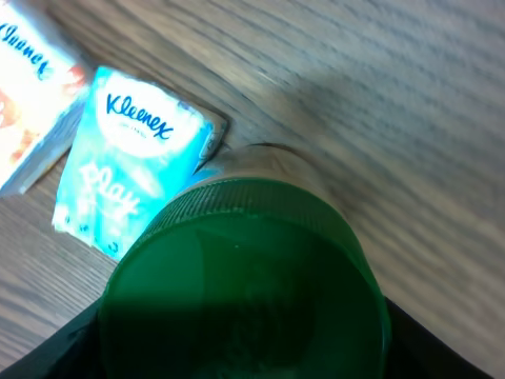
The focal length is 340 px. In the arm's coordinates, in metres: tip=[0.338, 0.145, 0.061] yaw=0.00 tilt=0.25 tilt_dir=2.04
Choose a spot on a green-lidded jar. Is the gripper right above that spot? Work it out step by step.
Green-lidded jar: pixel (244, 299)
Going straight down, the gripper lands at: (254, 313)
Gap right in the picture ≈ 0.001 m
Gap up in the picture ≈ 0.018 m
Picture right, in the arm's axes = (cos(yaw), sin(yaw)) = (cos(0.00), sin(0.00)) = (1.000, 0.000)
Picture up, in the arm's axes = (-sin(yaw), cos(yaw)) = (0.000, 1.000)
Move = gap right × picture right + gap up × picture up = 0.001 × (1.000, 0.000) + 0.018 × (0.000, 1.000) = (0.001, 0.018) m
New position = tip + move = (0.338, 0.145) + (0.001, 0.018) = (0.339, 0.163) m
Length of the move = √(0.001² + 0.018²) = 0.018 m
Lined up (within 0.02 m)? 0.018 < 0.02, so yes
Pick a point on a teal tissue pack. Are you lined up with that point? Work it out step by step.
Teal tissue pack: pixel (148, 136)
Going straight down, the gripper lands at: (254, 313)
Gap right in the picture ≈ -0.048 m
Gap up in the picture ≈ 0.046 m
Picture right, in the arm's axes = (cos(yaw), sin(yaw)) = (cos(0.00), sin(0.00)) = (1.000, 0.000)
Picture up, in the arm's axes = (-sin(yaw), cos(yaw)) = (0.000, 1.000)
Move = gap right × picture right + gap up × picture up = -0.048 × (1.000, 0.000) + 0.046 × (0.000, 1.000) = (-0.048, 0.046) m
New position = tip + move = (0.338, 0.145) + (-0.048, 0.046) = (0.290, 0.191) m
Length of the move = √((-0.048)² + 0.046²) = 0.066 m
Lined up (within 0.02 m)? 0.066 ≥ 0.02, so no
